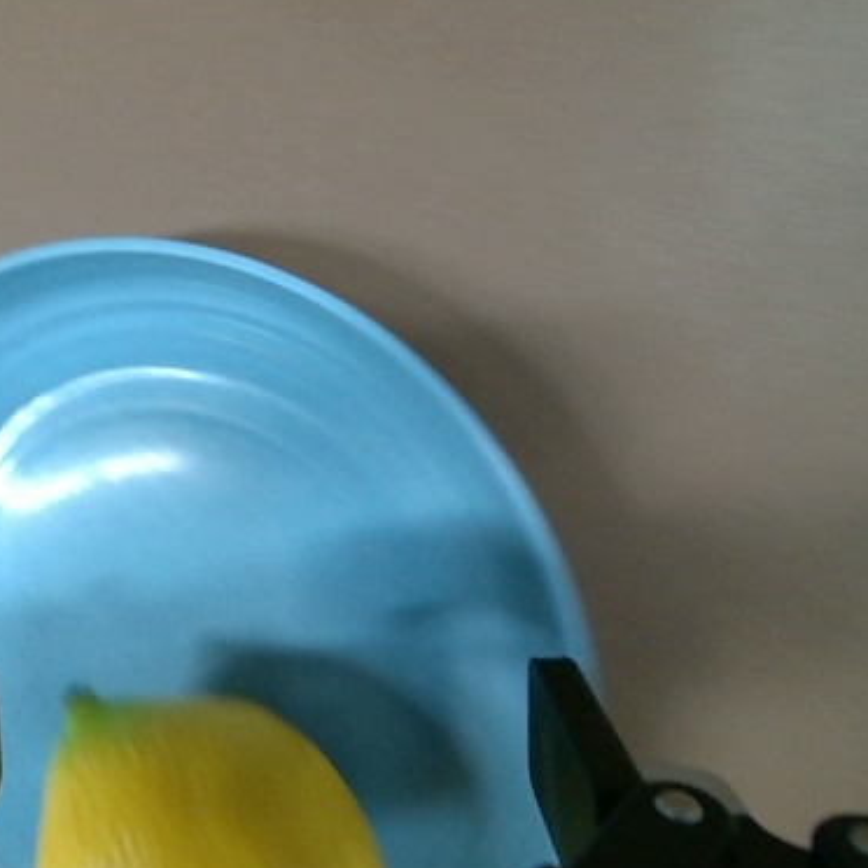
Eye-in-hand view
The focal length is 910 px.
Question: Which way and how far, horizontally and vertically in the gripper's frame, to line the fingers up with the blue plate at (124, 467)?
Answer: 3.7cm to the left / 2.4cm up

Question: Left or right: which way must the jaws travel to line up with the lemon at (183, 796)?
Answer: Left

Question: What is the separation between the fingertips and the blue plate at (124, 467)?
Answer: Approx. 7.2cm

